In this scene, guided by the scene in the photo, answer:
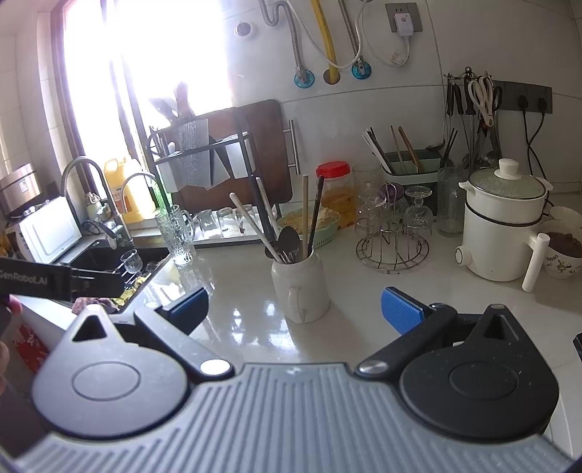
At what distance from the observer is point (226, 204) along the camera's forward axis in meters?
0.796

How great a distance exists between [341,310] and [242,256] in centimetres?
33.8

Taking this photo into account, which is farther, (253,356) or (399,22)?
(399,22)

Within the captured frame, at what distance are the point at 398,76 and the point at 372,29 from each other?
148 millimetres

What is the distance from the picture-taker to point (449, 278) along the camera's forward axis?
464 mm

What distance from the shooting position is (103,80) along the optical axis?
0.860 m

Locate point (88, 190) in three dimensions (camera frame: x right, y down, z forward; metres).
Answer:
(-1.160, -0.203, 1.169)

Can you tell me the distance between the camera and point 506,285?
15.37 inches

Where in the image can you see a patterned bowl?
[562,258]

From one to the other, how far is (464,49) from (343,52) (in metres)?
0.351

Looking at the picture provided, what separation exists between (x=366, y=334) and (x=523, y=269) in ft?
1.077

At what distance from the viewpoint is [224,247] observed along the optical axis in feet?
2.512

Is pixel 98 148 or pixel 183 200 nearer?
pixel 183 200

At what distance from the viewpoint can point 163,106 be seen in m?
0.611

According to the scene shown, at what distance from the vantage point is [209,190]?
30.04 inches

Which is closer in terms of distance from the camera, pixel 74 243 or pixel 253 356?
pixel 253 356

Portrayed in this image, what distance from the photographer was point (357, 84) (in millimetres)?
638

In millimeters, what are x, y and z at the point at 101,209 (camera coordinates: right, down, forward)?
(-998, -92, 1114)
